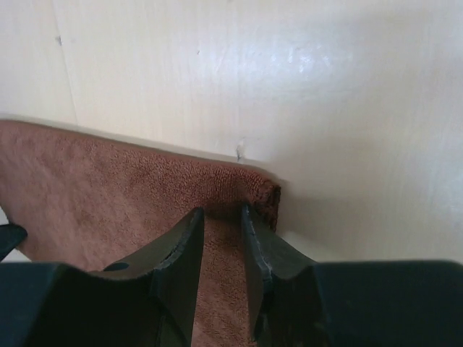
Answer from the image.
- can u tell if the brown towel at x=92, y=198 is left or right of gripper
- left
- How far ahead along the tool axis is the brown towel from the TCP?
- about 0.041 meters
